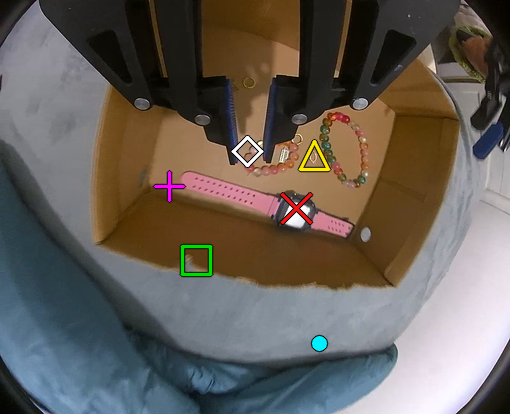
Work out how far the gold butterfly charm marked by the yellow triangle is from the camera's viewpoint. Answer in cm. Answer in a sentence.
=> It's roughly 20.9 cm from the lens.
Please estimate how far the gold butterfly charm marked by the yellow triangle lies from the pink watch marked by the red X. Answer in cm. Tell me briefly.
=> Roughly 6.4 cm in a straight line.
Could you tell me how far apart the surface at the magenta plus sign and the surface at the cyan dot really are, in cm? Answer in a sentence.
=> It's about 49.4 cm.
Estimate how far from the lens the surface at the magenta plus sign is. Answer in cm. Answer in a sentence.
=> I'd say 19.9 cm.
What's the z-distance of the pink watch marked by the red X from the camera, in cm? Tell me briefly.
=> Close to 21.2 cm.
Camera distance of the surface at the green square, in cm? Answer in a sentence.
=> Its depth is about 13.1 cm.
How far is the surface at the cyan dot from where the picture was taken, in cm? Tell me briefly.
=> Roughly 38.4 cm from the viewpoint.
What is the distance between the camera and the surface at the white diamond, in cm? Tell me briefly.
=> Close to 19.9 cm.
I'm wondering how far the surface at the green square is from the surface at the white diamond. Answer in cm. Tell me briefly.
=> Approximately 12.2 cm.
